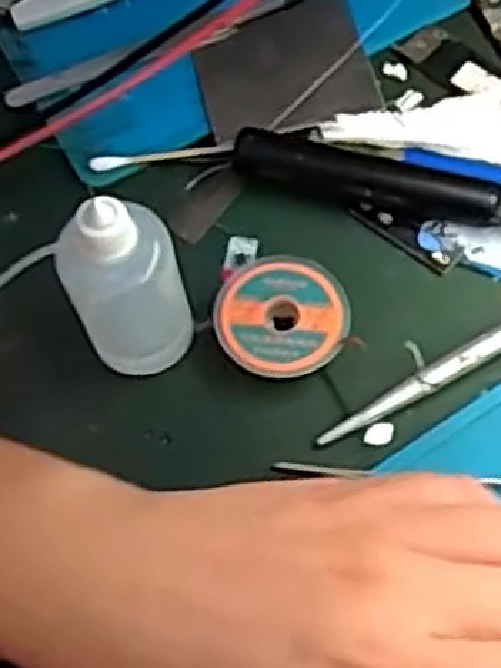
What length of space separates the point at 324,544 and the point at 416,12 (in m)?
0.24

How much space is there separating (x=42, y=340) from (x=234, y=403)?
0.07 metres

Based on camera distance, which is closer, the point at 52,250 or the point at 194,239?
the point at 52,250

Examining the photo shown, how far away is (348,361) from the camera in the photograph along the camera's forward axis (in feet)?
1.13

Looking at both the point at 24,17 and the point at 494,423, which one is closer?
the point at 494,423

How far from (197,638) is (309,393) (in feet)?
0.39

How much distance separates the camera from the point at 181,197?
1.275 feet

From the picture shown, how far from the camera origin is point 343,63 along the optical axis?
0.39m

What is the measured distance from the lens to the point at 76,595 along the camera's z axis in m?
0.25

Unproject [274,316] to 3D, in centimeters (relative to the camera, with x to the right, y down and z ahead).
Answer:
(0.9, -0.6, 35.6)

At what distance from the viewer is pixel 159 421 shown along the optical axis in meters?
0.35

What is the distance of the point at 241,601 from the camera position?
0.821 feet

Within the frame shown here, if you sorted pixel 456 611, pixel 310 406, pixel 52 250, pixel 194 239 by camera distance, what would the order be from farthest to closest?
pixel 194 239 → pixel 310 406 → pixel 52 250 → pixel 456 611

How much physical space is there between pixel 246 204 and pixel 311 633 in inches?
7.13

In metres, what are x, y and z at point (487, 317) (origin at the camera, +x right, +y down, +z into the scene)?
(0.084, -0.006, 0.356)

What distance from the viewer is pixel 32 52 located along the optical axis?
1.372 feet

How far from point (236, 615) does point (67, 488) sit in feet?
0.20

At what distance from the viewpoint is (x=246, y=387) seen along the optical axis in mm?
349

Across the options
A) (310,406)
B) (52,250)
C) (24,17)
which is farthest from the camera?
(24,17)

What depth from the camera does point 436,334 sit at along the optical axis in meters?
0.35

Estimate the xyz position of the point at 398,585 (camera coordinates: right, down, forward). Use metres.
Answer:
(0.037, 0.063, 0.253)

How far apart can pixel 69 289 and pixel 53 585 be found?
0.334 ft
